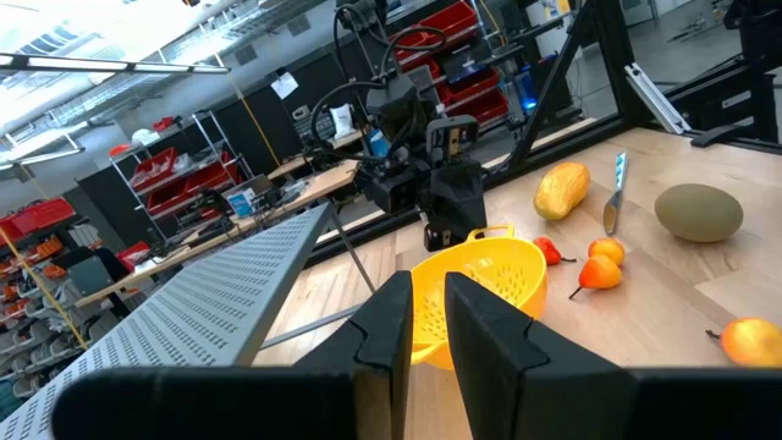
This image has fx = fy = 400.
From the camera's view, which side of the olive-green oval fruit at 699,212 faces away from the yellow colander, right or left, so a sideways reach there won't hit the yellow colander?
Right
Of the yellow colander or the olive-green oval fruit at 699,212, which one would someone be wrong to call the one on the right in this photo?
The yellow colander
